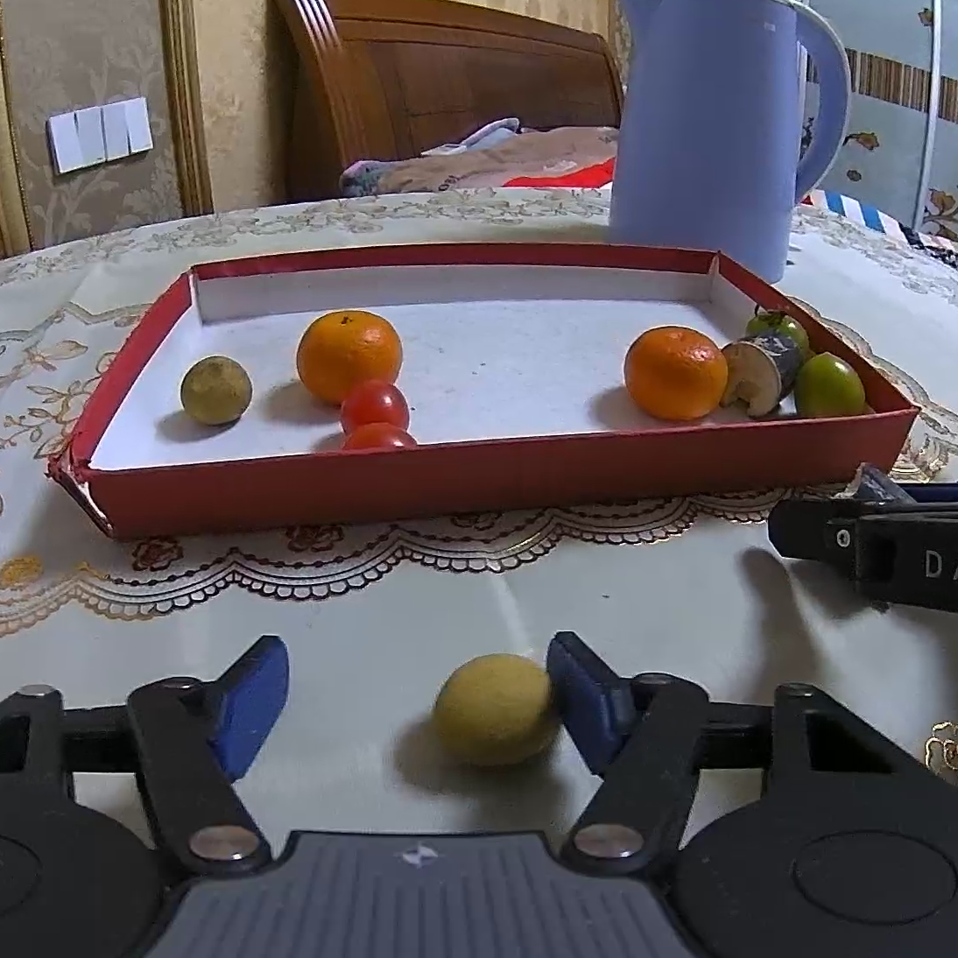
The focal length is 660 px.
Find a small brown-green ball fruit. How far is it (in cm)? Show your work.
Location: (216, 390)
Opposite edges: (191, 416), (241, 366)
Size in the image = sqrt((241 - 191)^2 + (416 - 366)^2) = 71 px
True size ≈ 2.8 cm
Distance from the camera = focal length * true size / size in the image = 660 * 2.8 / 71 = 26.0 cm
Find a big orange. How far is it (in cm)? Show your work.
Location: (348, 346)
Opposite edges: (298, 372), (396, 333)
Size in the image = sqrt((396 - 298)^2 + (372 - 333)^2) = 105 px
True size ≈ 4.2 cm
Distance from the camera = focal length * true size / size in the image = 660 * 4.2 / 105 = 26.4 cm
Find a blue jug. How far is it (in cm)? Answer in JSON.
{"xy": [708, 172], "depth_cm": 38.4}
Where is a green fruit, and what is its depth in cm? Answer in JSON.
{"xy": [829, 385], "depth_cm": 23.5}
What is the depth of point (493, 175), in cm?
107.2
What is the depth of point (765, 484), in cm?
21.7
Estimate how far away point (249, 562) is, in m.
0.20
